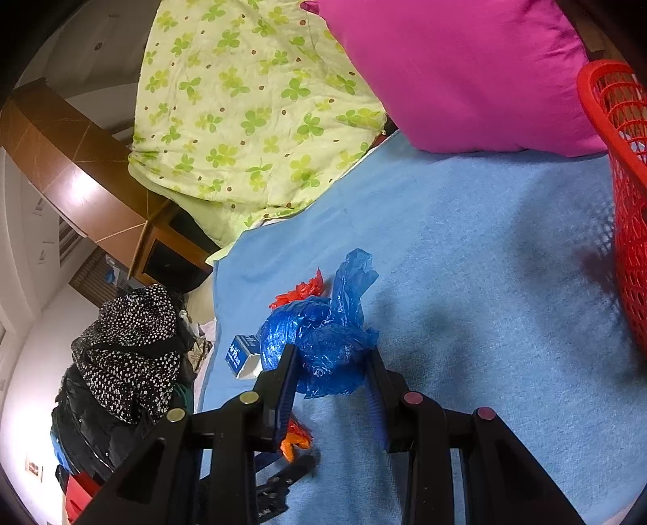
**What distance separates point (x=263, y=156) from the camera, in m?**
0.817 meters.

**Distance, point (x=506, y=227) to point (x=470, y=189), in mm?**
81 millimeters.

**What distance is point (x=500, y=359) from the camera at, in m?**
0.152 meters.

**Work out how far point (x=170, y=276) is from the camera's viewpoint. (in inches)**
41.8 inches.

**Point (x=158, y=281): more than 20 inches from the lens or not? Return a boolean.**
True

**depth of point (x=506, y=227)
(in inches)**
7.9 inches.

